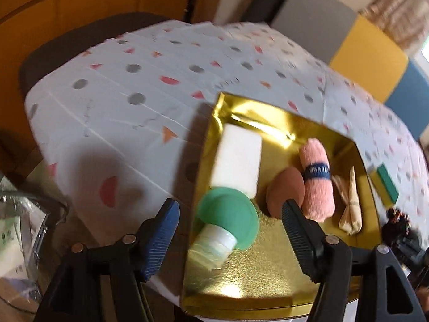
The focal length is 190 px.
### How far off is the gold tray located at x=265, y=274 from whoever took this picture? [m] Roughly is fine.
0.19 meters

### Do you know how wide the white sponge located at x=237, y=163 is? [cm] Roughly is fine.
6 centimeters

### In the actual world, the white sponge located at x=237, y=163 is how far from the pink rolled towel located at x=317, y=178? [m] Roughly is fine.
0.11 meters

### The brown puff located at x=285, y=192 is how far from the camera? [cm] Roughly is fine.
21 centimeters

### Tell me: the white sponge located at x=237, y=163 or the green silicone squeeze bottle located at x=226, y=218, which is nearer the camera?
the green silicone squeeze bottle

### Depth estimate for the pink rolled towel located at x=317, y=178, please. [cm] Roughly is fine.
24 centimeters

